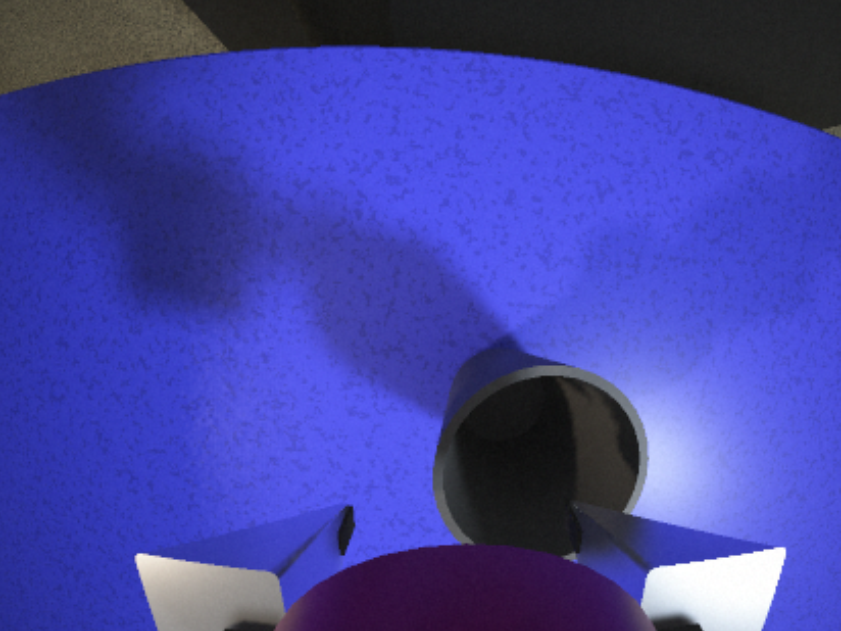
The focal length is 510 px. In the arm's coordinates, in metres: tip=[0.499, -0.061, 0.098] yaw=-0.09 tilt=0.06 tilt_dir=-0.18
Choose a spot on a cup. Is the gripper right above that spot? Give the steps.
Cup: pixel (533, 450)
Going straight down, the gripper lands at: (451, 463)
Offset right in the image ≈ 0.038 m
Offset up in the image ≈ -0.013 m, ignoring height (the point only appears above the landing spot because of the viewpoint)
Image right, in the arm's axes = (cos(yaw), sin(yaw)) = (cos(-0.09), sin(-0.09)) = (0.996, -0.090)
Image up, in the arm's axes = (-sin(yaw), cos(yaw)) = (0.090, 0.996)
Move = offset right · image right + offset up · image up = 0.038 · (0.996, -0.090) + (-0.013) · (0.090, 0.996) = (0.037, -0.016) m
New position = tip + move = (0.499, -0.061) + (0.037, -0.016) = (0.536, -0.077) m
Length of the move = √(0.037² + (-0.016)²) = 0.040 m
Lined up (within 0.02 m)? 0.040 ≥ 0.02, so no
